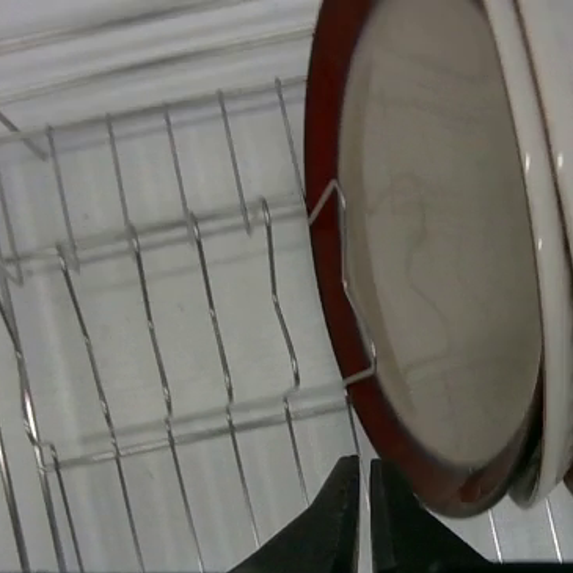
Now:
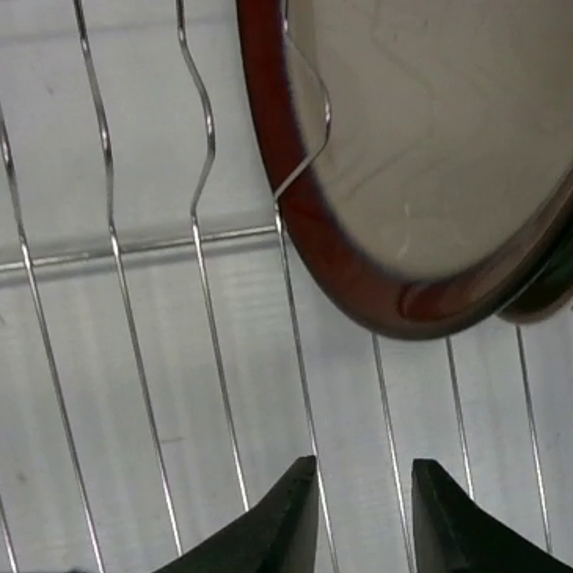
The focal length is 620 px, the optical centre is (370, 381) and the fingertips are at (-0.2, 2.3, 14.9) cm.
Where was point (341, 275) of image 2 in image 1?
[393, 448]
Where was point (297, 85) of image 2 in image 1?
[361, 323]
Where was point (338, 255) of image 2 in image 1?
[391, 434]
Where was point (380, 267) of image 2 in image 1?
[419, 449]
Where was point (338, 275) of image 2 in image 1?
[391, 448]
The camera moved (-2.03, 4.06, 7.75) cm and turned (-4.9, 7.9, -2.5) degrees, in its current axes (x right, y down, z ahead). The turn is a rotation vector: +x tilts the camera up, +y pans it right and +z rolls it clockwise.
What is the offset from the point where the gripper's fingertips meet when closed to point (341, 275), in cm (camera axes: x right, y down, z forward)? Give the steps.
Same point in image 1: (393, 448)
Lens distortion: small
With the camera's turn undone = (393, 448) rotated by (4.9, -7.9, 2.5) degrees = (306, 394)
Shift in y = 394 − 275 = 119 px
Pixels from centre = 394 − 381 = 13 px
Depth = (focal length × move down − pixels from centre × move ahead) / shift = (620 × 4.06 − 13 × 7.75) / 119 = (2517.2 − 100.75) / 119 = 2416.45 / 119 = 20.3 cm
Right of the camera = (x − centre x) × depth / focal length = (341 − 370) × 20.3 / 620 = -0.9 cm
Down from the camera = (y − centre y) × depth / focal length = (275 − 381) × 20.3 / 620 = -3.5 cm
From the fingertips = (right, down, depth) − fingertips = (-0.9, -3.5, 20.3) − (-0.2, 2.3, 14.9) = (-0.7, -5.8, 5.4) cm
Would closing now pinch that exact spot? no
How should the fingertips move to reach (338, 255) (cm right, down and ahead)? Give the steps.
Same point in image 1: (391, 434)
Lens distortion: small
With the camera's turn undone = (391, 434) rotated by (4.9, -7.9, 2.5) degrees = (304, 380)
Shift in y = 380 − 255 = 125 px
Pixels from centre = 380 − 381 = -1 px
Depth = (focal length × move down − pixels from centre × move ahead) / shift = (620 × 4.06 − (-1) × 7.75) / 125 = (2517.2 − (-7.75)) / 125 = 2524.95 / 125 = 20.2 cm
Right of the camera = (x − centre x) × depth / focal length = (338 − 370) × 20.2 / 620 = -1.0 cm
Down from the camera = (y − centre y) × depth / focal length = (255 − 381) × 20.2 / 620 = -4.1 cm
From the fingertips = (right, down, depth) − fingertips = (-1.0, -4.1, 20.2) − (-0.2, 2.3, 14.9) = (-0.8, -6.4, 5.3) cm
Would closing now pinch that exact spot? no
